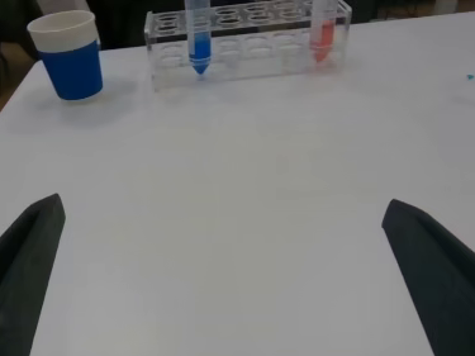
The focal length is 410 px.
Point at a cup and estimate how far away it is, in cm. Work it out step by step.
Location: (72, 55)
Endpoints: (42, 60), (97, 51)
Apparent span = √((97 - 42)² + (60 - 51)²) = 56 px
Real span ≈ 6.3 cm
Distance from the camera = focal length · real span / apparent span = 410 · 6.3 / 56 = 46.1 cm
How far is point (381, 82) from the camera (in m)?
0.47
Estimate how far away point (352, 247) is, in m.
0.29
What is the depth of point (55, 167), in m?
0.41
